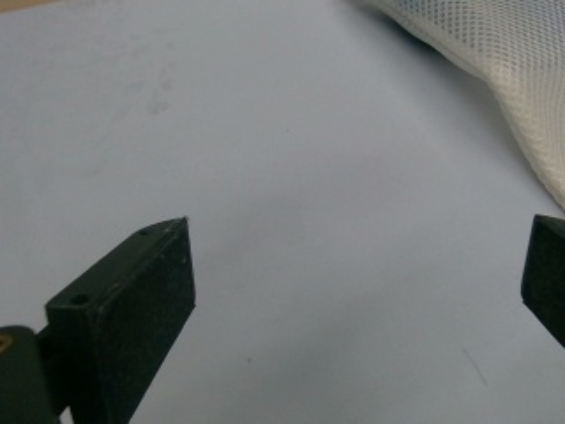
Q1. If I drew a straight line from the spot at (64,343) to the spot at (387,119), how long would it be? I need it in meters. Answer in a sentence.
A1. Taking depth into account, the spot at (64,343) and the spot at (387,119) are 0.184 m apart.

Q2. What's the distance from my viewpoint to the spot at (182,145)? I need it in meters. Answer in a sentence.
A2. The depth of the spot at (182,145) is 0.212 m.

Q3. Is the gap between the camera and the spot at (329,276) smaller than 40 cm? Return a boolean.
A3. true

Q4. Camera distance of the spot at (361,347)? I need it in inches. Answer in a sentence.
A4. From where the picture was taken, the spot at (361,347) is about 5.5 in away.

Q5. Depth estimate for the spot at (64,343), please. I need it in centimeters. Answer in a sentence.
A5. From where the picture was taken, the spot at (64,343) is about 6.5 cm away.

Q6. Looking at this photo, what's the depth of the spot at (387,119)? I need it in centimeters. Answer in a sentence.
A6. The range from the camera to the spot at (387,119) is 20.6 cm.

